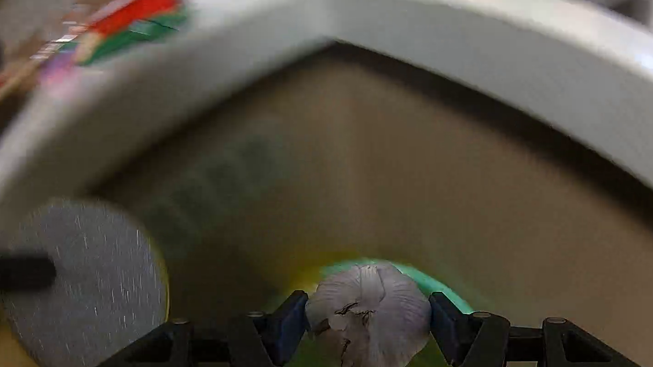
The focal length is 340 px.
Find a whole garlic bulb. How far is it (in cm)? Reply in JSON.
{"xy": [370, 321], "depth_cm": 11.9}
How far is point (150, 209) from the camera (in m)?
0.268
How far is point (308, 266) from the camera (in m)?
0.469
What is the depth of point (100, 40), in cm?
32.0
